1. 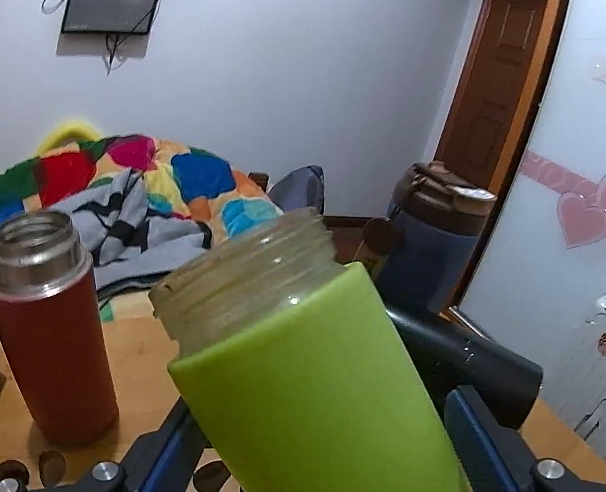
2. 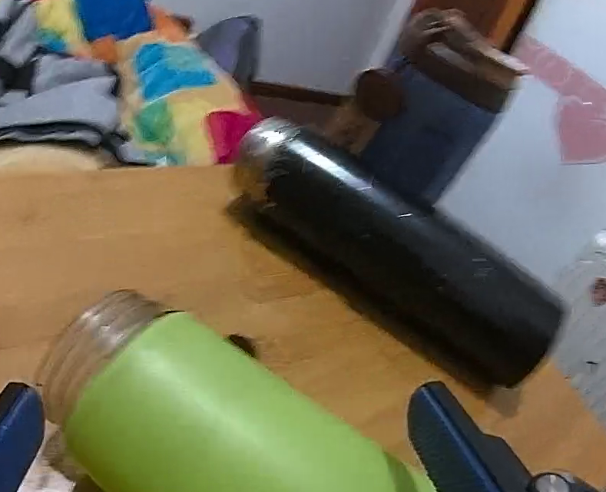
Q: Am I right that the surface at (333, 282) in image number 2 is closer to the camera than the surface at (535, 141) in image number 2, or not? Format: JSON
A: {"result": true}
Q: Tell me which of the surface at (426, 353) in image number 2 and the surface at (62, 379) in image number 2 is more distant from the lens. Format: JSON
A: {"result": "surface at (426, 353) in image number 2"}
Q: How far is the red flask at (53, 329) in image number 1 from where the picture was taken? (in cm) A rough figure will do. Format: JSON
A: {"result_cm": 14}
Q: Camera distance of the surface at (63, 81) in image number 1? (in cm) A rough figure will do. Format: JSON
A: {"result_cm": 133}
